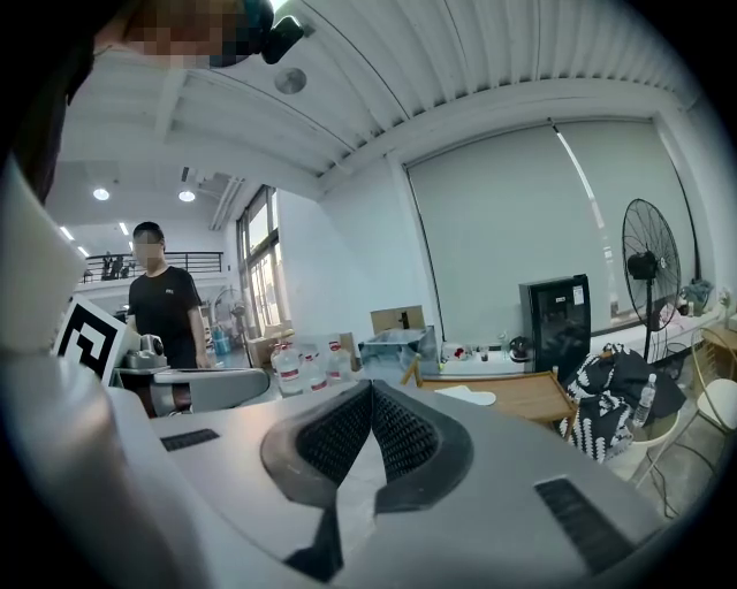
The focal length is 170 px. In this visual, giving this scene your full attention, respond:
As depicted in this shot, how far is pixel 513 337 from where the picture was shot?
1361 millimetres

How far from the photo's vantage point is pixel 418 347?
1146 millimetres

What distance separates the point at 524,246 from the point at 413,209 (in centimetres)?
113.9

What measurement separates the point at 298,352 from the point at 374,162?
2352mm

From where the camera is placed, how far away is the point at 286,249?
2888 millimetres

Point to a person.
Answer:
(162, 312)

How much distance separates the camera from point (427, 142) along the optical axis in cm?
143.6

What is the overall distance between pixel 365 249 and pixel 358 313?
2.527ft

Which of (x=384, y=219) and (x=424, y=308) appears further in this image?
(x=384, y=219)

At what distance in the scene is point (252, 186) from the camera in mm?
4080

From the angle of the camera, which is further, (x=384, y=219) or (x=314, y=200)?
(x=314, y=200)

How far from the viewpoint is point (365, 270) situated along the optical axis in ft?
6.497

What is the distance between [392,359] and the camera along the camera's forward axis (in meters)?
1.243

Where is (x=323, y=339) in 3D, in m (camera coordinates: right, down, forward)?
(-0.601, 0.522, 2.061)

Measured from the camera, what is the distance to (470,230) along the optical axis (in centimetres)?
150.1

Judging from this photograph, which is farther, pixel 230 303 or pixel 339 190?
pixel 230 303

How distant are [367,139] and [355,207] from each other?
33.62 inches

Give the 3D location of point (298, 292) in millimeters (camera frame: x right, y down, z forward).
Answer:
(-1213, -81, 2754)
